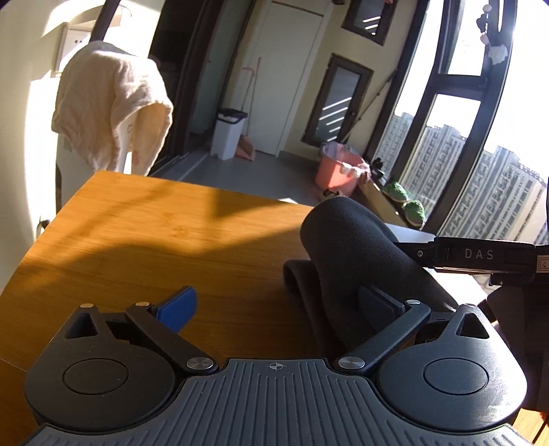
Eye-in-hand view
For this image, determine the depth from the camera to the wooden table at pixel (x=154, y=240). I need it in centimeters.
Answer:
Approx. 21.0cm.
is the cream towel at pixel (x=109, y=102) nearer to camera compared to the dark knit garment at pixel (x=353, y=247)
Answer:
No.
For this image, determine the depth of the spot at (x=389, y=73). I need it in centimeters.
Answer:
Approx. 204.9cm.
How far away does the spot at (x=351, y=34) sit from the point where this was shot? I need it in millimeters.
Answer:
Approx. 1897mm.
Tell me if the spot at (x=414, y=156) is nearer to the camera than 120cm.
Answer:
No.
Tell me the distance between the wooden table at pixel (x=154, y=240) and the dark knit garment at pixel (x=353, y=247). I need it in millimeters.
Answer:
Approx. 165mm.
